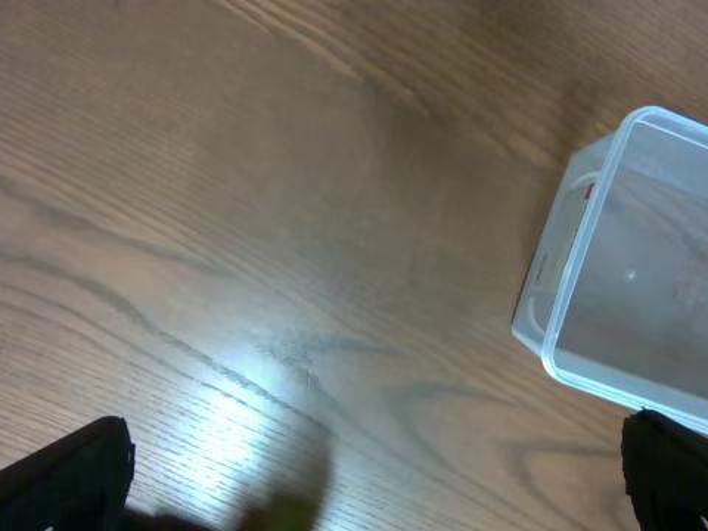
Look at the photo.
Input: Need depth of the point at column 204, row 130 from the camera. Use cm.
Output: 37.5 centimetres
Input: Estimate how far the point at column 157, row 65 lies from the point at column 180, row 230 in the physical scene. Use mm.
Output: 125 millimetres
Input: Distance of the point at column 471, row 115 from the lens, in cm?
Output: 37.9 centimetres
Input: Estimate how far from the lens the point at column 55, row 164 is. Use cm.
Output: 37.3 centimetres
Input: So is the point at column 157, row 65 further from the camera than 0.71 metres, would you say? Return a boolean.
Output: false
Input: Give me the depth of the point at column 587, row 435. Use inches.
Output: 15.5 inches
